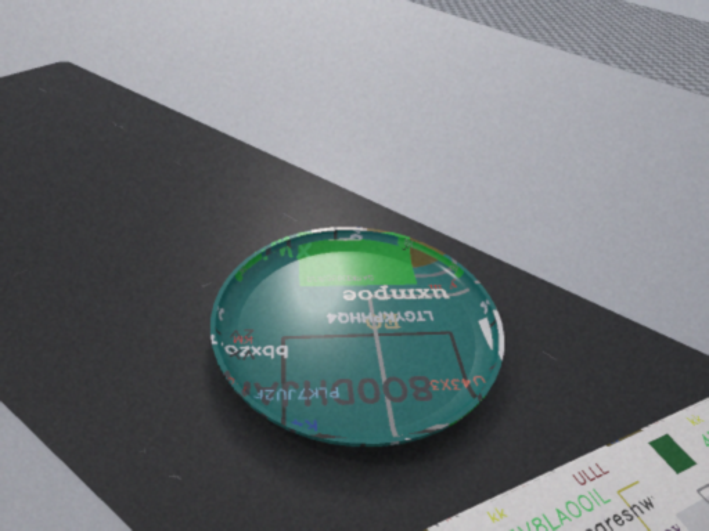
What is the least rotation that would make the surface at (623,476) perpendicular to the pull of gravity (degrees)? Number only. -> 0
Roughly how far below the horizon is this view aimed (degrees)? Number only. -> 40
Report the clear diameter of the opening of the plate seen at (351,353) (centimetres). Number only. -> 13.0
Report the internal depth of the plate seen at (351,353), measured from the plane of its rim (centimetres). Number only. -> 0.9
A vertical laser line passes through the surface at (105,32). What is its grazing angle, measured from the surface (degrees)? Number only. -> 90
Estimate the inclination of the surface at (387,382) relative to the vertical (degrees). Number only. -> 90
